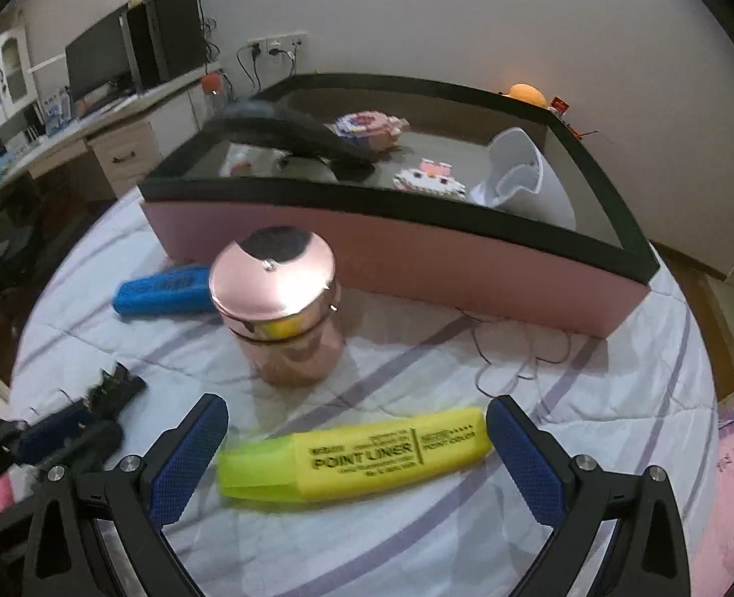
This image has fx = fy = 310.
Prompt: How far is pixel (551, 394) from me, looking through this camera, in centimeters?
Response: It's 11.7 centimeters away.

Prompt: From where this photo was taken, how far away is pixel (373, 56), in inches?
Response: Somewhere near 35.1 inches.

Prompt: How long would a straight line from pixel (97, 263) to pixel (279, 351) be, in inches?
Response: My estimate is 7.4 inches.

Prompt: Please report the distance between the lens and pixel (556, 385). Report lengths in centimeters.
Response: Around 12.0 centimeters.

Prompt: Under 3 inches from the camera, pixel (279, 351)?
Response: Nope

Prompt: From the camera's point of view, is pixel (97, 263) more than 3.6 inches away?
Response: Yep

